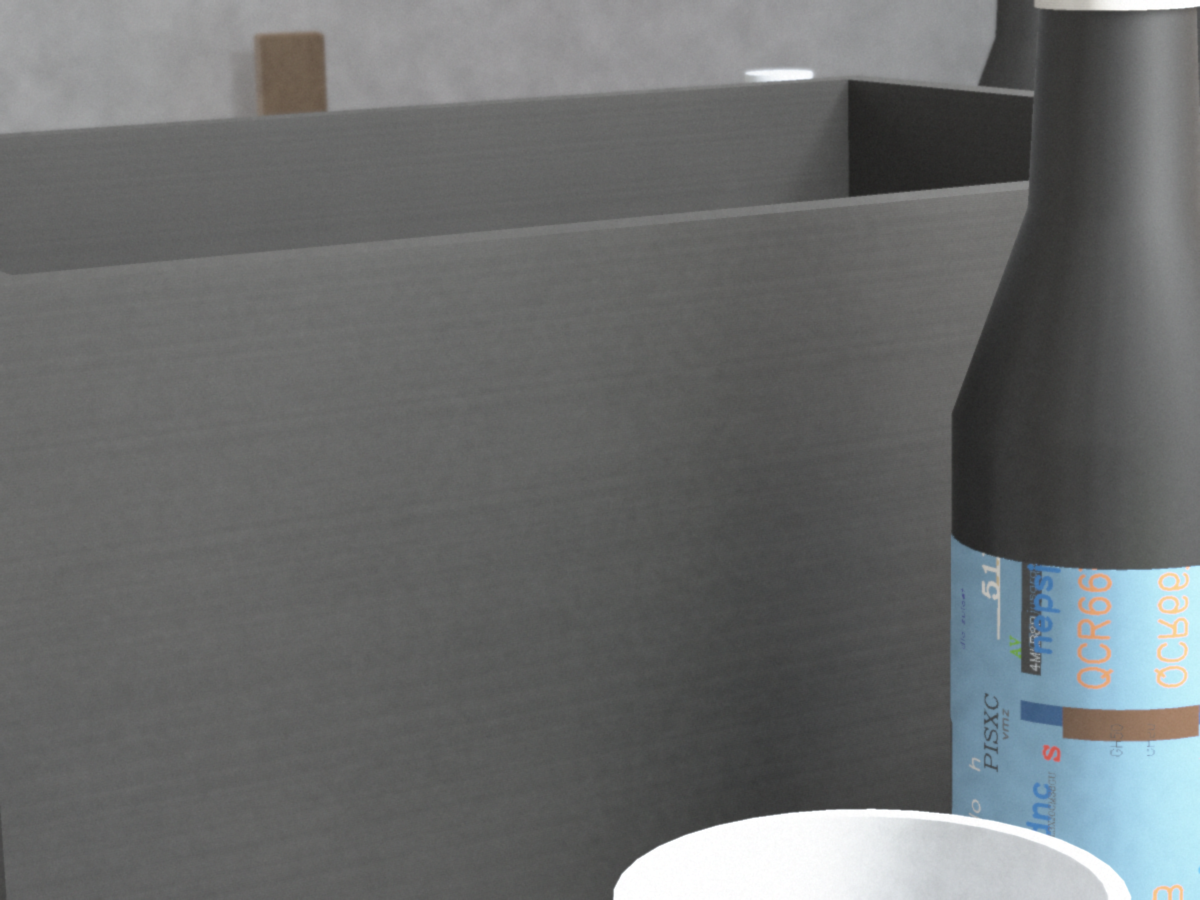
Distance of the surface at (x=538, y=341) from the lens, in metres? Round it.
0.57
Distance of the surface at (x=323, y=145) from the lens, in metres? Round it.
0.85
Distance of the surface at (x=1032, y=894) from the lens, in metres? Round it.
0.45
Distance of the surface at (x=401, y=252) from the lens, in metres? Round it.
0.55
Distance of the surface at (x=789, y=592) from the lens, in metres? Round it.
0.61
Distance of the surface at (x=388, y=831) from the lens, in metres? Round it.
0.57
